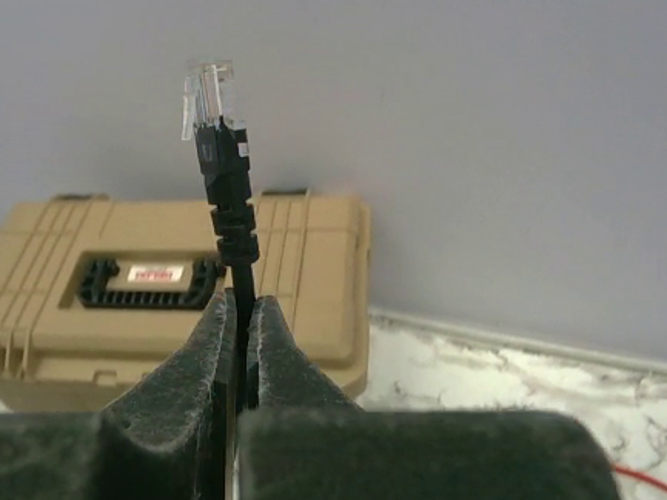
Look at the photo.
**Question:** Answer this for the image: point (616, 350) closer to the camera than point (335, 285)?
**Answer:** Nope.

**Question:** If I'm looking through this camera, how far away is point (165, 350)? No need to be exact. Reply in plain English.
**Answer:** Estimated at 55cm.

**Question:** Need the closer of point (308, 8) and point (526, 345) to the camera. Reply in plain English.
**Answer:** Point (308, 8) is the nearer one.

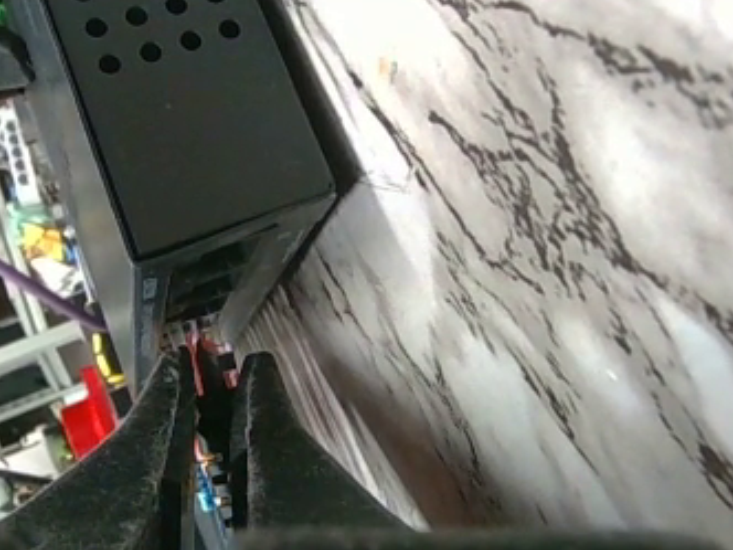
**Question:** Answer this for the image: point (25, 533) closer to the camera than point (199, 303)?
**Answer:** Yep.

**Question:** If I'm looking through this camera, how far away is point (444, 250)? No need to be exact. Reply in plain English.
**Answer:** Estimated at 9cm.

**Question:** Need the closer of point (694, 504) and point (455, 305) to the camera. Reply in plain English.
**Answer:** Point (694, 504) is the nearer one.

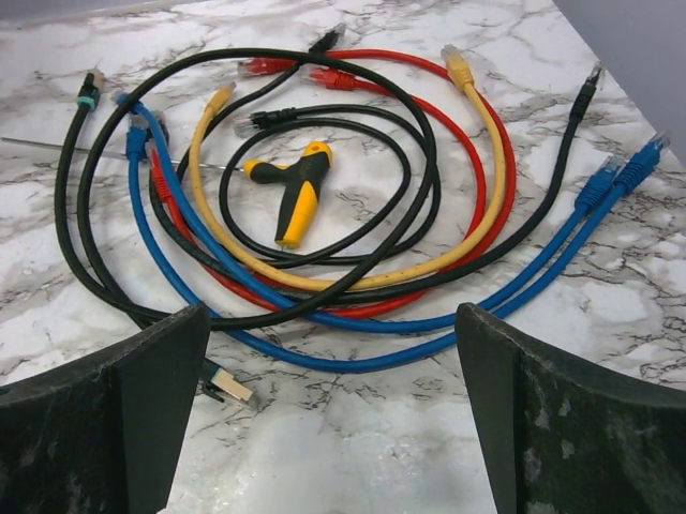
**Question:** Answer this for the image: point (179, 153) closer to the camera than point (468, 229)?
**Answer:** Nope.

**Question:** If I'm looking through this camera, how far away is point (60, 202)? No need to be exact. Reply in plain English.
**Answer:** Estimated at 27cm.

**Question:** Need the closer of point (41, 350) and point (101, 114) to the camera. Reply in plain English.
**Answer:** Point (41, 350) is the nearer one.

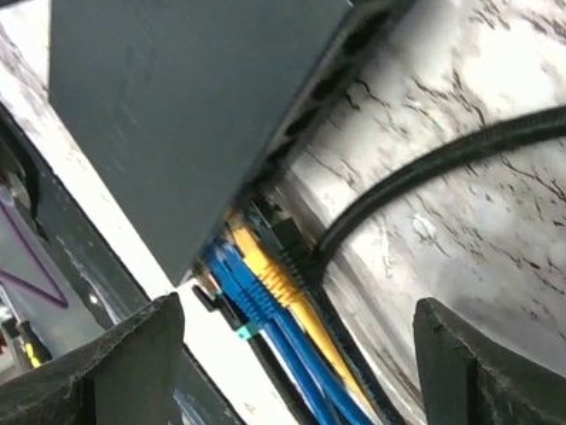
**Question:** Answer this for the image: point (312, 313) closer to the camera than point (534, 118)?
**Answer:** Nope.

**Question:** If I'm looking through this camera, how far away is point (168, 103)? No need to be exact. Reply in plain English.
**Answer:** Estimated at 17cm.

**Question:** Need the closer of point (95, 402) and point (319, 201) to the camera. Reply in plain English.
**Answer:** Point (95, 402) is the nearer one.

